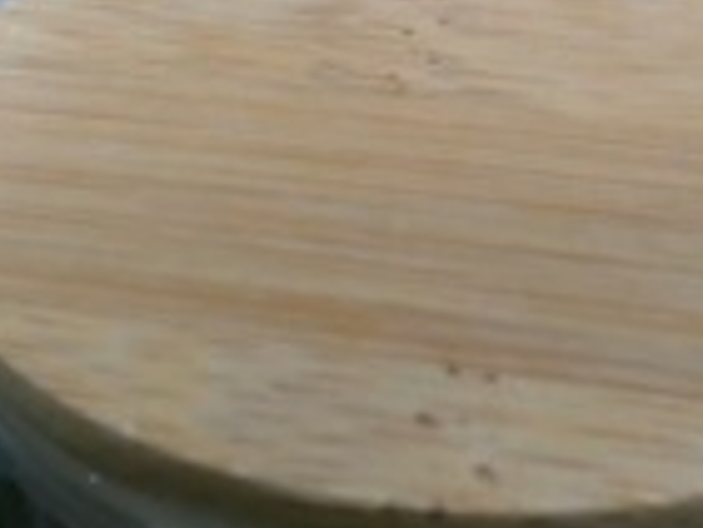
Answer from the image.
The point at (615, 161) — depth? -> Relative to the camera, the point at (615, 161) sits at a depth of 7.1 cm.
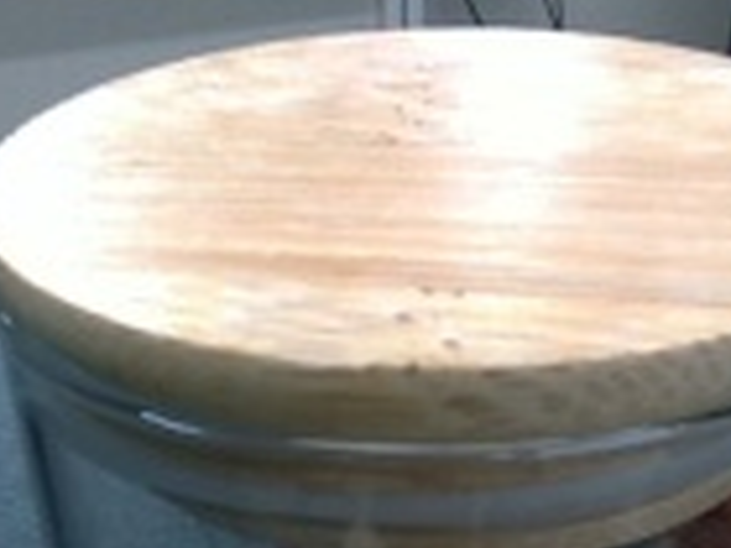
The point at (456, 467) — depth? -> Relative to the camera, the point at (456, 467) sits at a depth of 8.4 cm.
